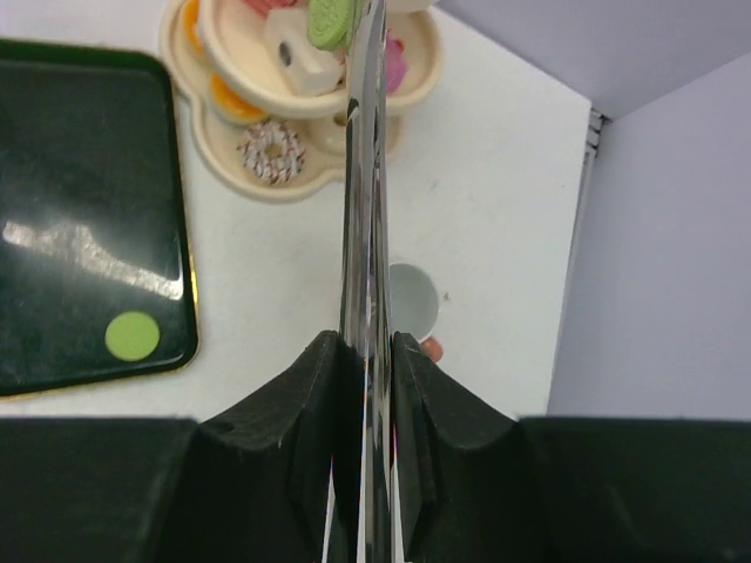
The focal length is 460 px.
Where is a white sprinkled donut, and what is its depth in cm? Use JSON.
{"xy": [270, 146], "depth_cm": 47.6}
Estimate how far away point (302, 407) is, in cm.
8.2
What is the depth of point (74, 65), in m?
0.437
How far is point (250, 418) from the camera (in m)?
0.076
